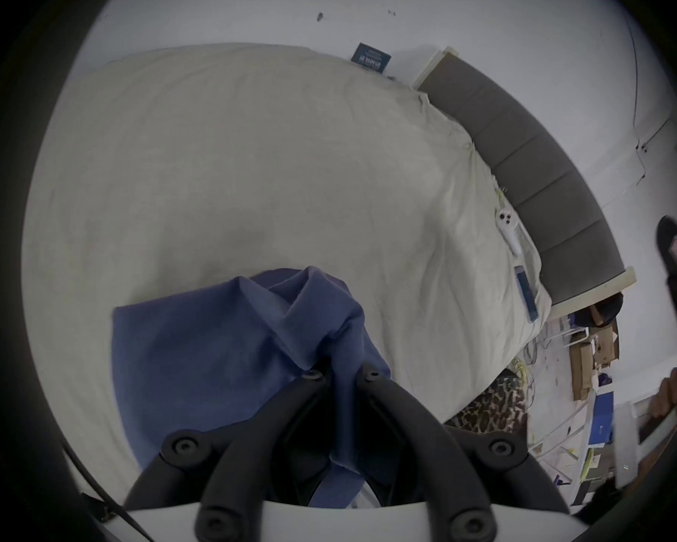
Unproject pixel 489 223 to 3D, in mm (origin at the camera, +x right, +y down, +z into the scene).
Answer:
(369, -116, 430)

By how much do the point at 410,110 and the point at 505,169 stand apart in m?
0.37

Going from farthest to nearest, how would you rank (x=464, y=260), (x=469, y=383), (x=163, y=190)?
(x=464, y=260)
(x=469, y=383)
(x=163, y=190)

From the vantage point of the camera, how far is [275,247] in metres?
0.21

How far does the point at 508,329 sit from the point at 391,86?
88.1cm

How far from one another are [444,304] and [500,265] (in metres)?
0.25

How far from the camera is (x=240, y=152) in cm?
22.9

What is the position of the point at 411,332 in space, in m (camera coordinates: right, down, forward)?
(0.086, 0.073, 0.236)

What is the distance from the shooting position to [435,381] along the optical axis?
8.88 inches

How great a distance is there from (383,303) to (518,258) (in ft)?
1.61

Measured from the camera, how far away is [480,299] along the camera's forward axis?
0.32 m

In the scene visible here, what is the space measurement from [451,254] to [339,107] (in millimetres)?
367

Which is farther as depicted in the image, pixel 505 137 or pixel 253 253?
pixel 505 137

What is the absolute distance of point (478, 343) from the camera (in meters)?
0.28

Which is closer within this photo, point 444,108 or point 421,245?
point 421,245

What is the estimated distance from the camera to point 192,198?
7.27 inches

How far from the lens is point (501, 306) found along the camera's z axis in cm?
33.7

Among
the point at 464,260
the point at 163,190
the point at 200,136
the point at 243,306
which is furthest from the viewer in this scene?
the point at 464,260

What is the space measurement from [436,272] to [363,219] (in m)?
0.13

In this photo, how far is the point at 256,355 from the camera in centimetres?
14.1

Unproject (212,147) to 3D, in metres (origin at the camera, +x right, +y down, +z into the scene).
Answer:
(-0.163, -0.157, 0.214)

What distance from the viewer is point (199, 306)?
13.6cm

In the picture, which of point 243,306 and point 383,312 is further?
point 383,312
